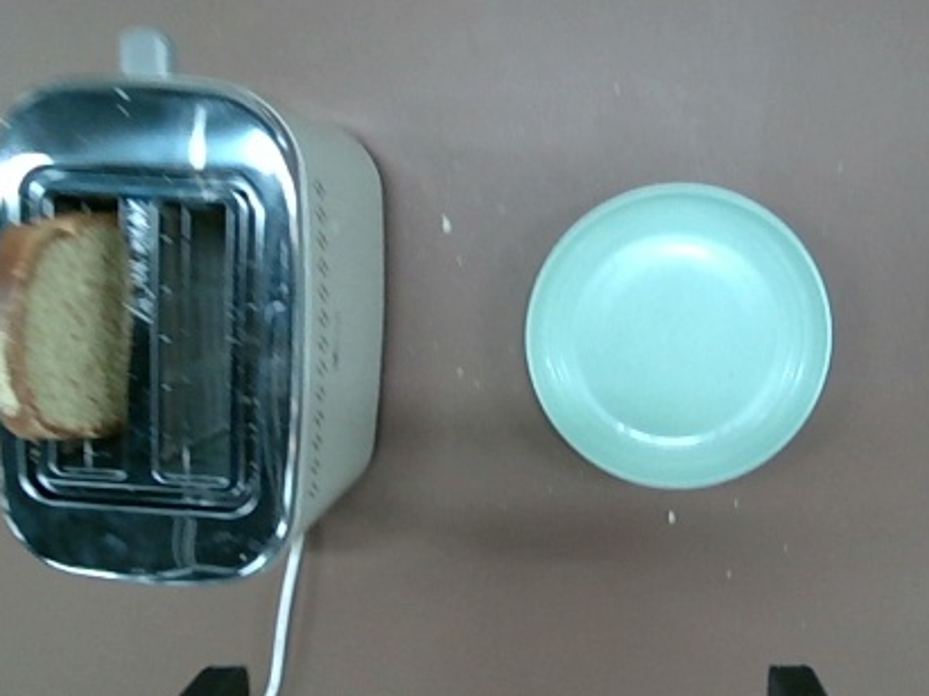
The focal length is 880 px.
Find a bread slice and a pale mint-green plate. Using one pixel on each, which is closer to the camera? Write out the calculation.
Bread slice: pixel (55, 310), depth ≈ 39.5 cm
Pale mint-green plate: pixel (679, 322), depth ≈ 58.6 cm
Compare the depths: 39.5 < 58.6
Closer: bread slice
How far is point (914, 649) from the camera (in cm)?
62.1
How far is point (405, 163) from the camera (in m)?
0.584
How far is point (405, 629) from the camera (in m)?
0.631
